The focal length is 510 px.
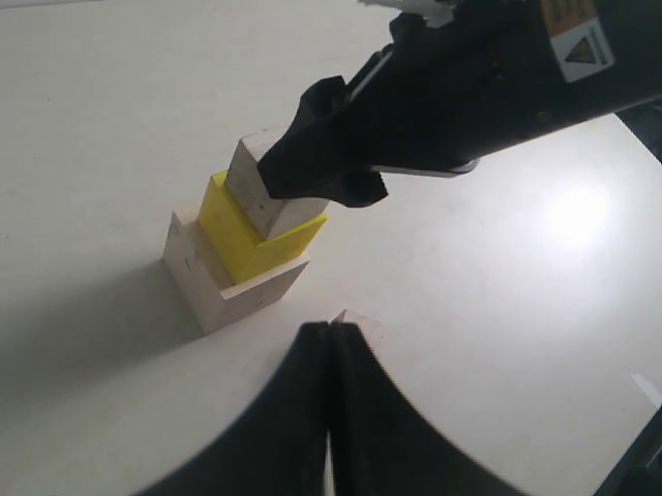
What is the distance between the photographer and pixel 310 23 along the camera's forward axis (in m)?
0.69

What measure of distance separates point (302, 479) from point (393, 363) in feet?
1.41

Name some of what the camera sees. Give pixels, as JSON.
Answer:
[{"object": "loose cube", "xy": [359, 317]}]

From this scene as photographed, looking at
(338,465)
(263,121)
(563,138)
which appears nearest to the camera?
(338,465)

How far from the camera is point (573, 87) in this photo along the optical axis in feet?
0.54

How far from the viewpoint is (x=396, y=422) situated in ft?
0.25

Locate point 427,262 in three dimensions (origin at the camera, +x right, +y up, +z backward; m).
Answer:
(0.106, -0.042, -0.549)

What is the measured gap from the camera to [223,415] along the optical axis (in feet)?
1.30

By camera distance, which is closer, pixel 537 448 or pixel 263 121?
pixel 537 448

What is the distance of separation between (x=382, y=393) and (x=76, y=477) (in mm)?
344

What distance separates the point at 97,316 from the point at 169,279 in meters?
0.06

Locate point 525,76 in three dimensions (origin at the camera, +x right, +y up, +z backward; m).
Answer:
(0.066, 0.050, -0.173)

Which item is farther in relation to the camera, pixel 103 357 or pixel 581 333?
pixel 581 333

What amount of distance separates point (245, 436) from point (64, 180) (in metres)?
0.44

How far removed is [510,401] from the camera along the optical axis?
497 mm

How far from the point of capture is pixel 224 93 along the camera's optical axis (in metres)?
0.57

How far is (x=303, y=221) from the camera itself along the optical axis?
34.1 cm

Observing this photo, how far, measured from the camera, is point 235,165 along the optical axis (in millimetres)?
314
